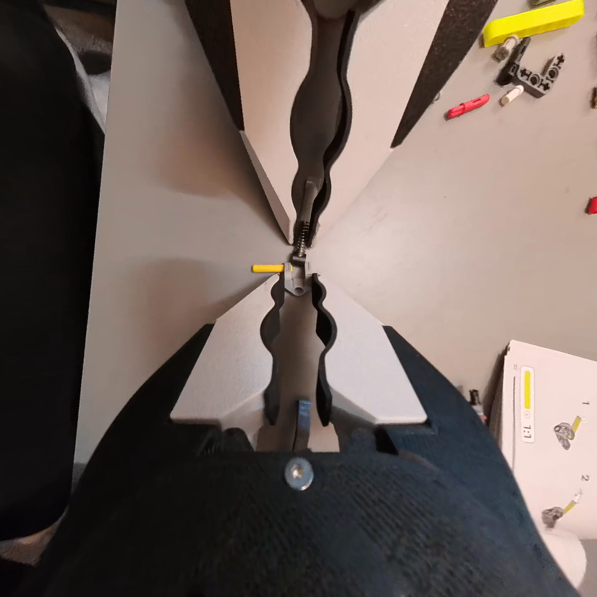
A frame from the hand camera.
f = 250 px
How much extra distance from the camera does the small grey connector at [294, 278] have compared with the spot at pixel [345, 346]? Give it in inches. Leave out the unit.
2.7
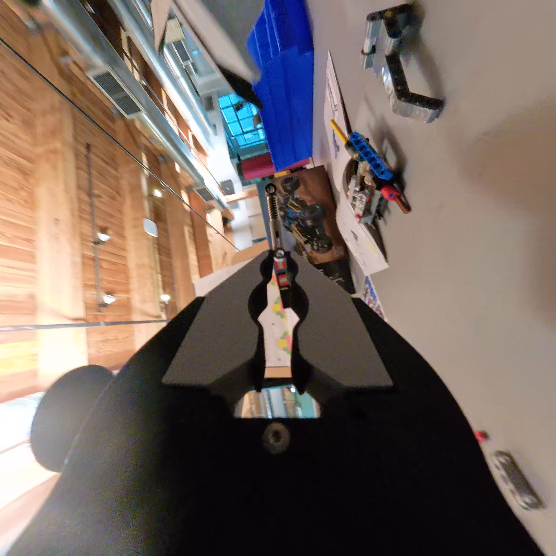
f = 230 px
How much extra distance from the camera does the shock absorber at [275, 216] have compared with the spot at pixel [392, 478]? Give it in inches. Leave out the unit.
4.3
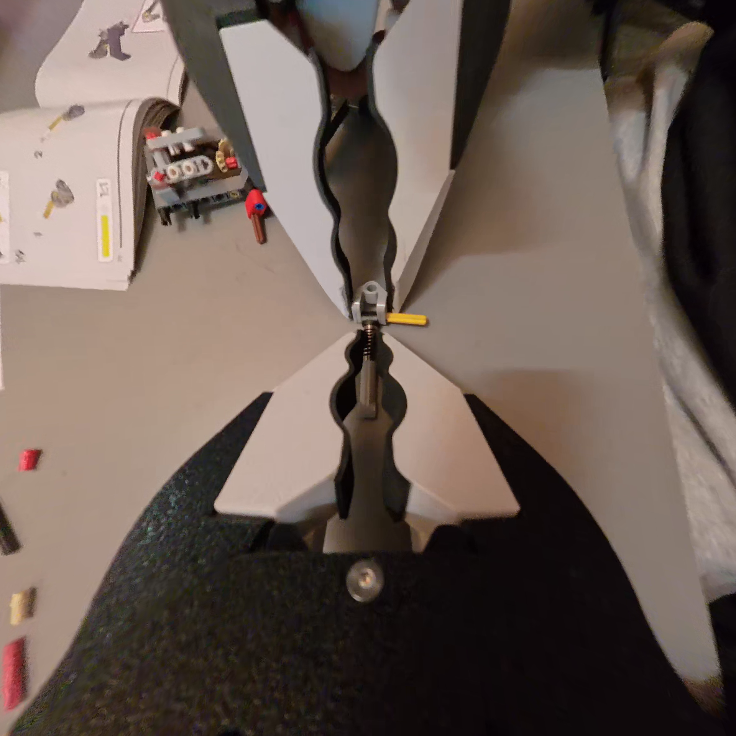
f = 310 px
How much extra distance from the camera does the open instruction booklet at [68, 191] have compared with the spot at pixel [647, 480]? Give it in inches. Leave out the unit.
1.9
